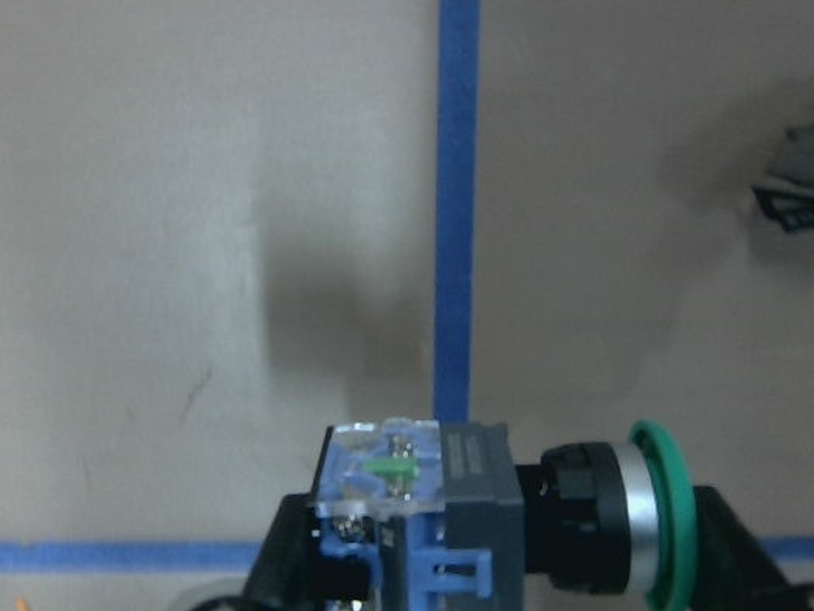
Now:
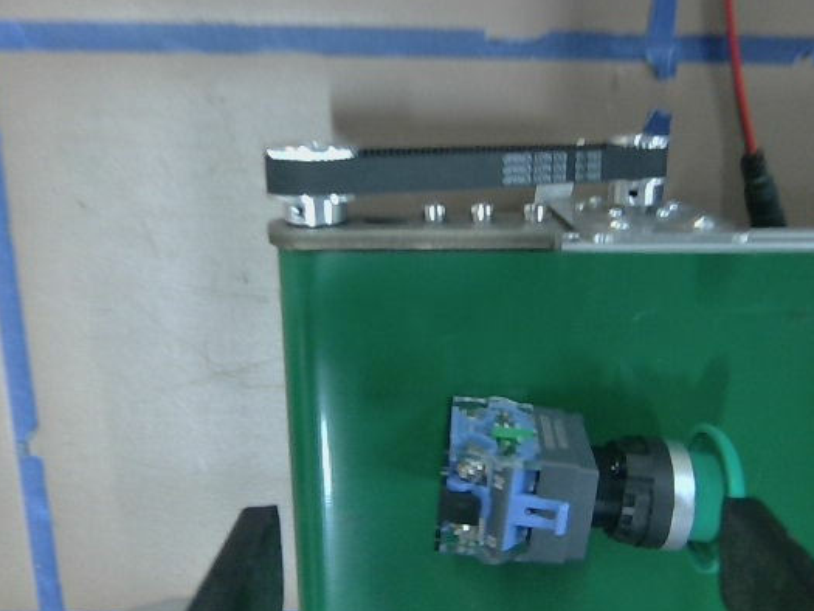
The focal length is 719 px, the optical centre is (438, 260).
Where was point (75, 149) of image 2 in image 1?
out of view
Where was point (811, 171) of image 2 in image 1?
out of view
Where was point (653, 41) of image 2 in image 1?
out of view
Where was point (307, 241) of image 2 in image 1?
out of view
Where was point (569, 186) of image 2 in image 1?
out of view
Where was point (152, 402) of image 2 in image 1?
out of view
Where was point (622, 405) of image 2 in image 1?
out of view
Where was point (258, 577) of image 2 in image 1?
on the gripper
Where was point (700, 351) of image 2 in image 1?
out of view
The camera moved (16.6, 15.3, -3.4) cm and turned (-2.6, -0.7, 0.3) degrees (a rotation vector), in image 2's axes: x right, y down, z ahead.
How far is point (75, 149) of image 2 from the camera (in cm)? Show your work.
Match in image 1: out of view, so can't triangulate
Depth by eye: about 25.7 cm
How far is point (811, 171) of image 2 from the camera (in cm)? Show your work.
Match in image 1: out of view, so can't triangulate
Depth by eye: about 27.0 cm
